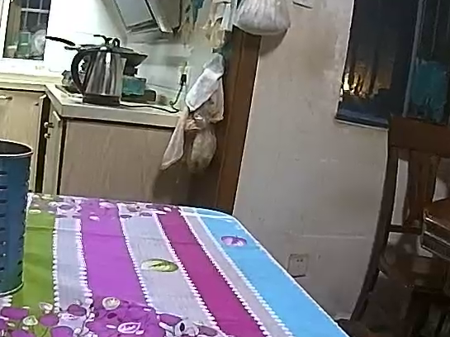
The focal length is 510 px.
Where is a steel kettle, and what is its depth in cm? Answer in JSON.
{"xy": [97, 66], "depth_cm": 191.3}
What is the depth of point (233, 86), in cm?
168.1
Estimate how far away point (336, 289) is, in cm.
202.8
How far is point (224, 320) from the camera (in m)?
0.503
